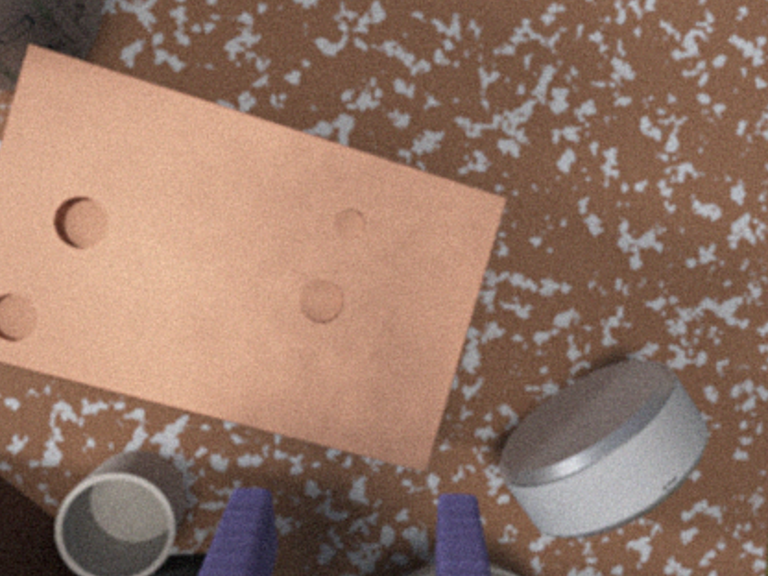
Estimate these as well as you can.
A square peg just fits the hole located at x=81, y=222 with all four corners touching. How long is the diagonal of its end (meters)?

0.018

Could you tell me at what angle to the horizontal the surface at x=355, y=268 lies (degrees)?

0

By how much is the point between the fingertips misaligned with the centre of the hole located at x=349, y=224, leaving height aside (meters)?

0.066

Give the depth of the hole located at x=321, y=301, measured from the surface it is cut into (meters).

0.007

